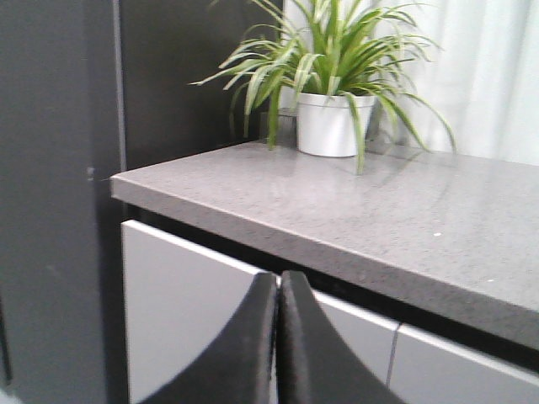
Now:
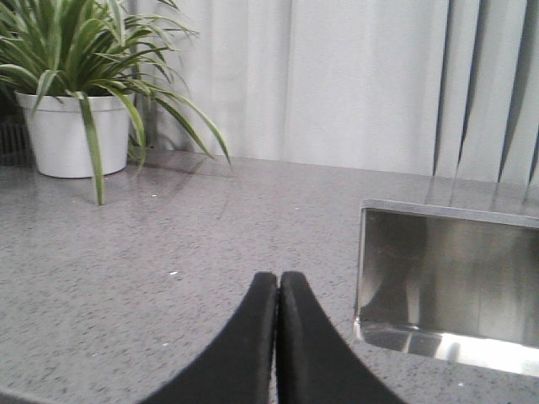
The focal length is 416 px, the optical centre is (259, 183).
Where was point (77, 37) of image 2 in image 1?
[348, 52]
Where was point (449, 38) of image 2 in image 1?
out of view
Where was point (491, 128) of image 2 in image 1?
out of view
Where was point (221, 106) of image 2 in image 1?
[441, 107]
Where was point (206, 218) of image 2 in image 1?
[444, 193]
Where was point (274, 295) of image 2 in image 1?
on the gripper
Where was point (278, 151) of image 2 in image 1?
[494, 150]
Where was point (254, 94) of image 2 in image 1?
[477, 98]
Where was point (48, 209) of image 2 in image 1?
[322, 174]
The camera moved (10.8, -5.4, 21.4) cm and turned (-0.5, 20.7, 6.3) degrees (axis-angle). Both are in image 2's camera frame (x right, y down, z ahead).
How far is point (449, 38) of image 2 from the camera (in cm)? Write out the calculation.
Same point in image 1: out of view, so can't triangulate
Estimated depth ≈ 70.0 cm
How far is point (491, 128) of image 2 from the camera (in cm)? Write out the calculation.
Same point in image 1: out of view, so can't triangulate
Estimated depth ≈ 71.9 cm
